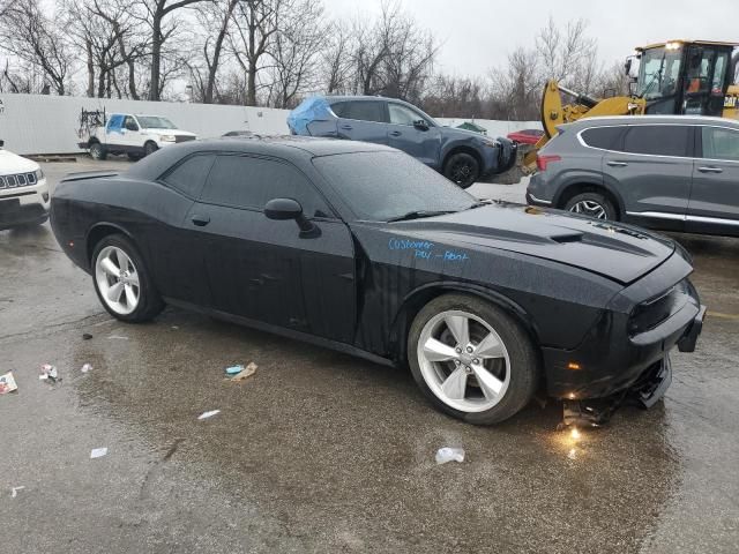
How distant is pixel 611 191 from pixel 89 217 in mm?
6058

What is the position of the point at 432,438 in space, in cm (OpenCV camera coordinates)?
(33, 84, 319)

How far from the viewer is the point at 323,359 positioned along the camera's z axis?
423cm

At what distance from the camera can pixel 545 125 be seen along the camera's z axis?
43.7 feet

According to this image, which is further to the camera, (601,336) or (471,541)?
(601,336)

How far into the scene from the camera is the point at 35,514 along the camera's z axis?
2582mm

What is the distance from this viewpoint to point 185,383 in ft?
12.7

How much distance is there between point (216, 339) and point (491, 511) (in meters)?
2.67

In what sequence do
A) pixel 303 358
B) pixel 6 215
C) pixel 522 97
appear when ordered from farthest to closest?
1. pixel 522 97
2. pixel 6 215
3. pixel 303 358

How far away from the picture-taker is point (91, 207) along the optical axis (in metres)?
4.91

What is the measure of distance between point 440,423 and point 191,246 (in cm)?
215

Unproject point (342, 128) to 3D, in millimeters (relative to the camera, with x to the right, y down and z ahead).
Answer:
(-508, -2779, 11492)

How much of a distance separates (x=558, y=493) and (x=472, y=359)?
80cm

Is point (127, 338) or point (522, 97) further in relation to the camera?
point (522, 97)

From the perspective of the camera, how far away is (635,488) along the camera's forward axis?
9.10ft

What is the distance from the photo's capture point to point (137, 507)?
2625 mm

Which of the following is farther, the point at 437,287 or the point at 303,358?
the point at 303,358

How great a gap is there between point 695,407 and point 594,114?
10.4 metres

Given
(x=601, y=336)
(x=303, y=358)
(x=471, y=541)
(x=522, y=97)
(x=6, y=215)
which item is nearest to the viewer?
(x=471, y=541)

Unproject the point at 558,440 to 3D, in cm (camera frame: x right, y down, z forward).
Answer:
(97, 84, 316)

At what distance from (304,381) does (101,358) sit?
151 cm

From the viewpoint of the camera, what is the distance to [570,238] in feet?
11.3

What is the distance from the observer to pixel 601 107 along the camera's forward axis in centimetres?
1253
